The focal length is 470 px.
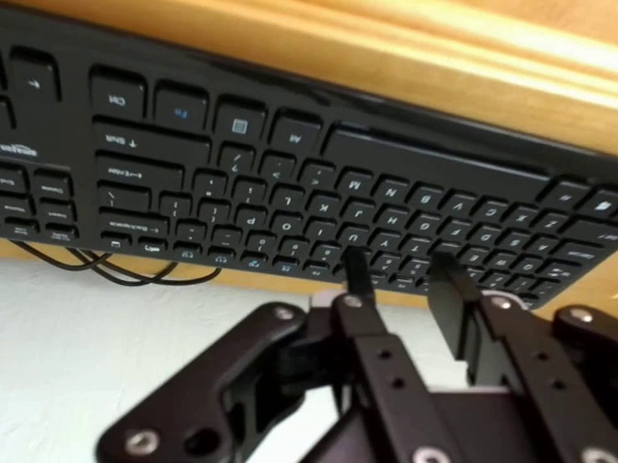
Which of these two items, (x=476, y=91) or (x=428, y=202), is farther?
(x=428, y=202)

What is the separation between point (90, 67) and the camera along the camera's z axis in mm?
176

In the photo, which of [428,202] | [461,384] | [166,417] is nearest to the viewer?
[166,417]

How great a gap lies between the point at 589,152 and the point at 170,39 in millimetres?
190

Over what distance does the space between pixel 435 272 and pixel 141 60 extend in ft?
0.44

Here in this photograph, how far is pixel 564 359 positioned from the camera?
96mm

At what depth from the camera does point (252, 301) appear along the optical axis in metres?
0.39

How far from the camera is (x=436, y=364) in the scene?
38.9 cm

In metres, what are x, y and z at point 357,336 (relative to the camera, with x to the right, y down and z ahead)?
(0.011, 0.023, 0.105)

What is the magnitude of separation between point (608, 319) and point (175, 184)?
0.18 m

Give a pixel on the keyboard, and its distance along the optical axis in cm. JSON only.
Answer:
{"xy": [437, 163], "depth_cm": 21.5}

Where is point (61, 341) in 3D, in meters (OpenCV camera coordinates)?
(-0.178, 0.079, 0.340)

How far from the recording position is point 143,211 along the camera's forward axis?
0.774 feet

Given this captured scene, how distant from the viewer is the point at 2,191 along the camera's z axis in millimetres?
225

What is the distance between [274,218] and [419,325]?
0.21 metres

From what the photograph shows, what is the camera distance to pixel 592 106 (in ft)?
0.69

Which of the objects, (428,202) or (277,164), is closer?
(277,164)

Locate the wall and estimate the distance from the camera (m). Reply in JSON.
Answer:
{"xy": [89, 361], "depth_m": 0.339}

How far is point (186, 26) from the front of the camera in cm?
17.5
